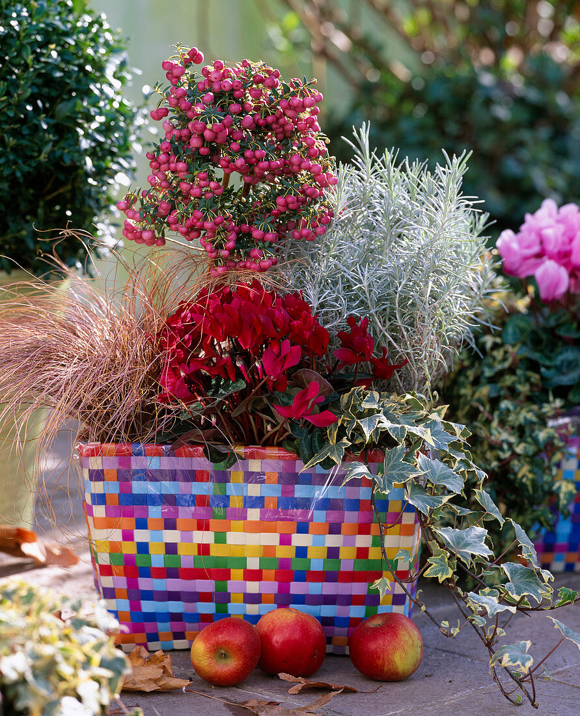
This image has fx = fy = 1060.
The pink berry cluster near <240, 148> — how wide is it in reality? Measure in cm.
~23.9 cm
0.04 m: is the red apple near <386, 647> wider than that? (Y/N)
Y
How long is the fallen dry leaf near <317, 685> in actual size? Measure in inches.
~3.9 in
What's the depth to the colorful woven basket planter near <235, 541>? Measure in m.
~1.120 m
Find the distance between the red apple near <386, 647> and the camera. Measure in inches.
~41.8 in
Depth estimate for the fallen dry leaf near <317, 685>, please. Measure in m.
~1.066 m
